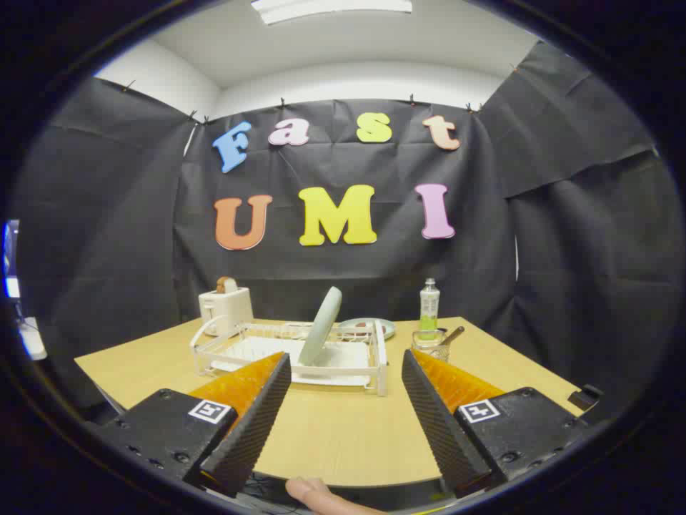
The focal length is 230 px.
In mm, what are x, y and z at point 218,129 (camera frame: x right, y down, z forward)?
(-810, -952, 1092)

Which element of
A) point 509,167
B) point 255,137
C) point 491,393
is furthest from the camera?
point 255,137

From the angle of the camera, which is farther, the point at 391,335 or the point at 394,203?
the point at 394,203

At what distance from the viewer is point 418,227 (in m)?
0.997

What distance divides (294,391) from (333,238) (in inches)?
30.29

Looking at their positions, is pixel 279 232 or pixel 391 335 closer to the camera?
pixel 391 335

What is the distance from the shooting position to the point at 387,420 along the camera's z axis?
0.254m

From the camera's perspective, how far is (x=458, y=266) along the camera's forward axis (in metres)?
0.965

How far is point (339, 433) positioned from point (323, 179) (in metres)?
1.089

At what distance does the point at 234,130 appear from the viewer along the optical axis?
1080 millimetres

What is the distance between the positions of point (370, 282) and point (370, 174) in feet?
1.914

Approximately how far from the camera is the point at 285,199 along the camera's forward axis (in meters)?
1.041

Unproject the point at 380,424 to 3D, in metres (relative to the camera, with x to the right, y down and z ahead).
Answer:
(0.053, 0.279, 0.245)

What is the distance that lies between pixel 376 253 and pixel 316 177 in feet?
1.678

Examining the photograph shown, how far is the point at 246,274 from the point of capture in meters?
1.006

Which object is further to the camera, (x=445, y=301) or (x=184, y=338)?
(x=445, y=301)

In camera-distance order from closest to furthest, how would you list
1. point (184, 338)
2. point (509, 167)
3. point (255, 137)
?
point (184, 338) < point (509, 167) < point (255, 137)

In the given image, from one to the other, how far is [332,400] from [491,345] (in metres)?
0.486

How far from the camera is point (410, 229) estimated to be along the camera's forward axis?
3.277ft

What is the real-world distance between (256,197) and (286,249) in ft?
1.135

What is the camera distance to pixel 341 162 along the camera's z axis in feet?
3.465

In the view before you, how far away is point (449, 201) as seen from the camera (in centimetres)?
99.5

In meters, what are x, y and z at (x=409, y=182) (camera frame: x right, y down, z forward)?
(0.317, -0.421, 1.031)
